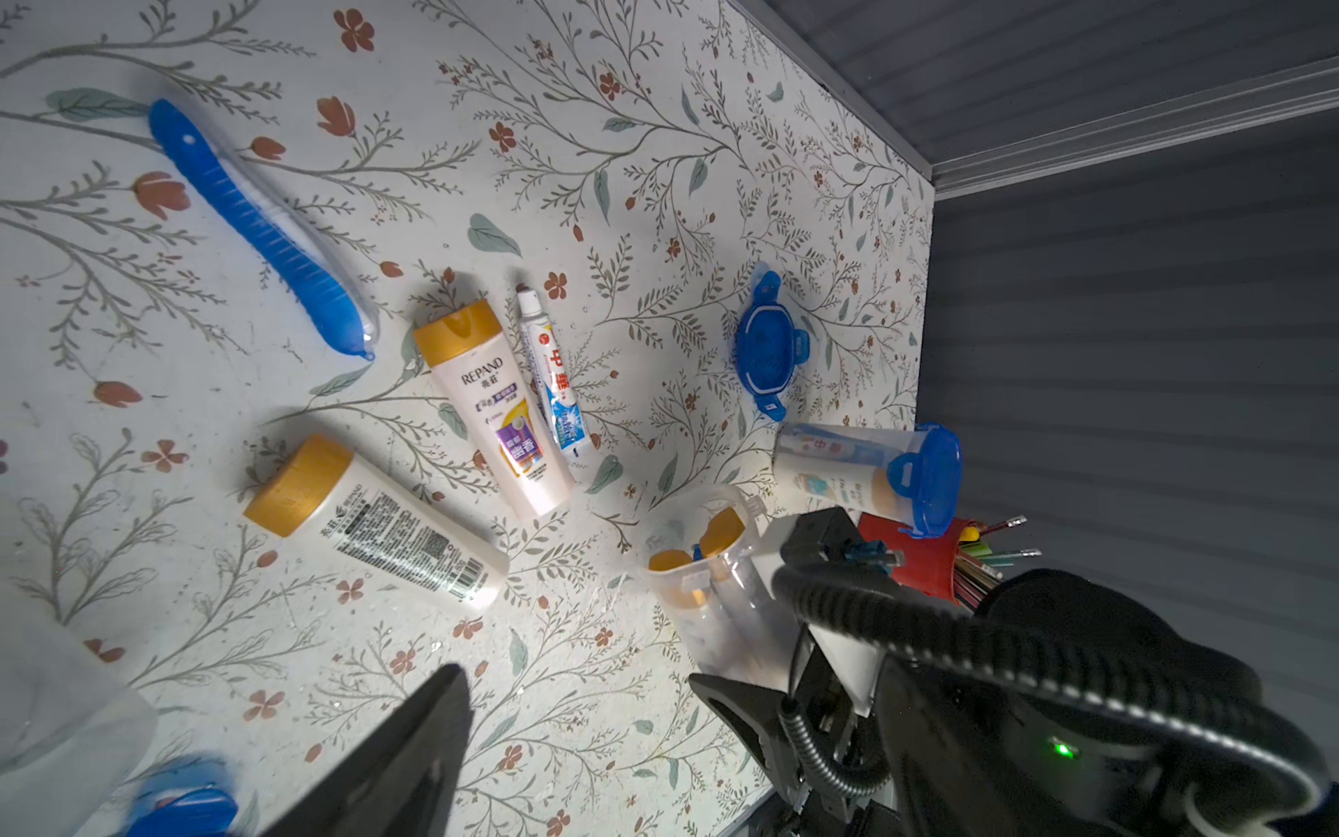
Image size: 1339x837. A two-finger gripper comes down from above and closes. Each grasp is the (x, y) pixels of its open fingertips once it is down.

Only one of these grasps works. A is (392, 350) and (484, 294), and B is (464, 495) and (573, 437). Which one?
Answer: B

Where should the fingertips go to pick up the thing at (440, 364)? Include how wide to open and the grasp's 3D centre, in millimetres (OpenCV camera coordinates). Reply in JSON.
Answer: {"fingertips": [[455, 445], [535, 387]], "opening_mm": 56, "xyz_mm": [-98, -2, 273]}

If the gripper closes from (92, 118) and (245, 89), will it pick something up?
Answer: No

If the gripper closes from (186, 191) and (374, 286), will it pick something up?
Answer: No

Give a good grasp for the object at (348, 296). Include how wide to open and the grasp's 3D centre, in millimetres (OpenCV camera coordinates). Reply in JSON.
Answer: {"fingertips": [[230, 271], [340, 216]], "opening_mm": 48, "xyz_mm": [-166, -73, 206]}

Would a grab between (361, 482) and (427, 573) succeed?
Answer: No

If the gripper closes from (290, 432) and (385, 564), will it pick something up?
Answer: No

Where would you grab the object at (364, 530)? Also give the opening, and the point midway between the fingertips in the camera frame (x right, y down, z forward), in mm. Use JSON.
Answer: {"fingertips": [[354, 585], [434, 479]], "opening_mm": 59, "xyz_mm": [-140, 54, 242]}

